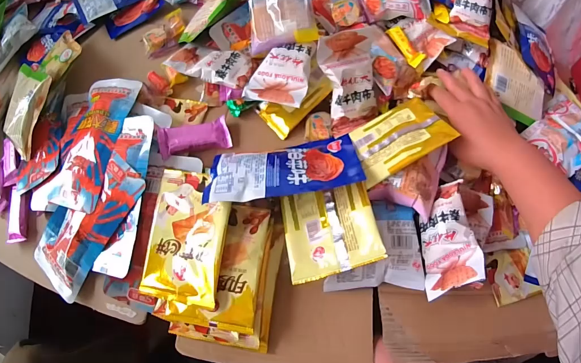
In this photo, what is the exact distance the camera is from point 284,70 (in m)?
0.436

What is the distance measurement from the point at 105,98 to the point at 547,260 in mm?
574

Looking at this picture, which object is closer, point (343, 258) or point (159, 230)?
point (343, 258)

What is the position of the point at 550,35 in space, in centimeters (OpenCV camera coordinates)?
(54.0, -30.6, 53.3)

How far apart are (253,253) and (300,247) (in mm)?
53

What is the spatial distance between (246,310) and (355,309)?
126 mm

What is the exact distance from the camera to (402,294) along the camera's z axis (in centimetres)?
38.5

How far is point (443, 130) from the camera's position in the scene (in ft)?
1.211

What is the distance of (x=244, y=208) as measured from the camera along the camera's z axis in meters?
0.408

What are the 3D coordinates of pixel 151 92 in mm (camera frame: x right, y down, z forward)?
(-210, -125, 474)

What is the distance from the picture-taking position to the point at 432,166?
1.306ft

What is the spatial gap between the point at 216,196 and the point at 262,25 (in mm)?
237

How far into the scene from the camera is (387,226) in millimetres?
385

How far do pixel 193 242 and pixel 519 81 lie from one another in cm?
51.6

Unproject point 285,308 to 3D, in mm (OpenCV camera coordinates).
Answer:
(-9, 145, 380)

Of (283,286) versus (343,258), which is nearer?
(343,258)

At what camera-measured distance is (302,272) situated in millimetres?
362

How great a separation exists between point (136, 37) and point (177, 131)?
0.232 m

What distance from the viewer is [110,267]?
0.373 m

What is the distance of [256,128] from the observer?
0.478 m
